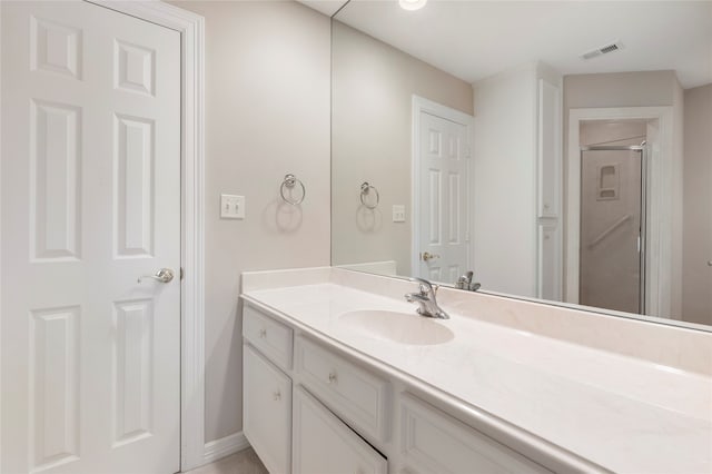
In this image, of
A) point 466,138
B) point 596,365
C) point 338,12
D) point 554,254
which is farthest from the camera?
point 338,12

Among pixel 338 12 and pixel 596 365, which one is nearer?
pixel 596 365

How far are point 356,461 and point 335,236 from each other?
1.26 meters

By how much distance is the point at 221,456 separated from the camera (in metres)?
1.58

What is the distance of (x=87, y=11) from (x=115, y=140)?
1.62ft

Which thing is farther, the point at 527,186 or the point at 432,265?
the point at 432,265

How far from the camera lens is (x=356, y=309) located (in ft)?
4.40

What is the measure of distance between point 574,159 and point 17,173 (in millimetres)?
1874

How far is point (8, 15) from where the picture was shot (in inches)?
45.2

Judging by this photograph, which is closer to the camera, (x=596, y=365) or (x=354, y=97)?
(x=596, y=365)

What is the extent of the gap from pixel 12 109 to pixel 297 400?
1434mm

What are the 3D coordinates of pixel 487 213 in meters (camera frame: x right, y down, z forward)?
(0.50, -0.09, 1.25)

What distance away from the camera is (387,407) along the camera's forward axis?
78 cm

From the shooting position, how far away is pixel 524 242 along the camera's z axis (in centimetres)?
112

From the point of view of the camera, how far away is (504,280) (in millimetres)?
1158

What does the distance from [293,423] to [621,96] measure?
1446 millimetres

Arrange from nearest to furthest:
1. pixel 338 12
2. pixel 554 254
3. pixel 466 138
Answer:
pixel 554 254 < pixel 466 138 < pixel 338 12

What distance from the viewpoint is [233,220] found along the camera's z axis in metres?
1.62

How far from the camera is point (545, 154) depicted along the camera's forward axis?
1060 millimetres

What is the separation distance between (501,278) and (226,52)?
161 cm

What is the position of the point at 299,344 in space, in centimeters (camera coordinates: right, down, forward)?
(-19, 37, 113)

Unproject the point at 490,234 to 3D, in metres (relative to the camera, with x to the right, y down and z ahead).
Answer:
(0.51, -0.01, 1.24)

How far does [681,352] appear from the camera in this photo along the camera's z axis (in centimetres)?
75
